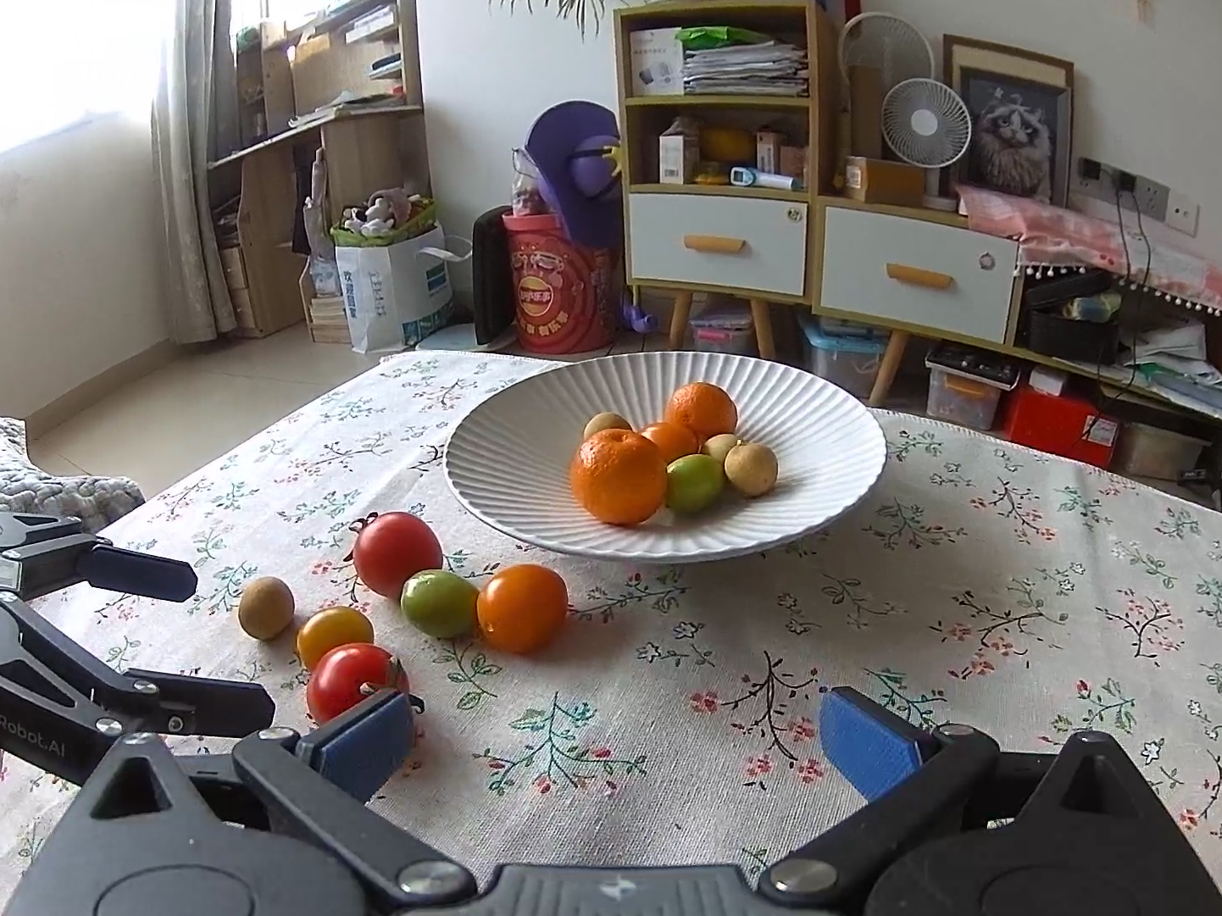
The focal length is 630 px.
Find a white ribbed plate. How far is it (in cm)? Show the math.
Position in the image: (510, 451)
Opposite edges: (445, 465), (885, 449)
Apparent size = √((885 - 445)² + (465 - 449)²) = 440 px
Real size ≈ 19.9 cm
Distance = focal length · real size / apparent size = 630 · 19.9 / 440 = 28.5 cm
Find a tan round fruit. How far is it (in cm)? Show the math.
Position in the image: (750, 466)
Opposite edges: (724, 470), (777, 470)
Apparent size = 777 - 724 = 53 px
Real size ≈ 2.4 cm
Distance = focal length · real size / apparent size = 630 · 2.4 / 53 = 28.5 cm
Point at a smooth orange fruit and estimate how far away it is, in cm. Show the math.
Position in the image: (619, 470)
Opposite edges: (569, 477), (666, 477)
Apparent size = 666 - 569 = 97 px
Real size ≈ 4.2 cm
Distance = focal length · real size / apparent size = 630 · 4.2 / 97 = 27.3 cm
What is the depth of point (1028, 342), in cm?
91.1
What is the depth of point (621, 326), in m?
1.467
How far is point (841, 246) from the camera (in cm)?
98.7
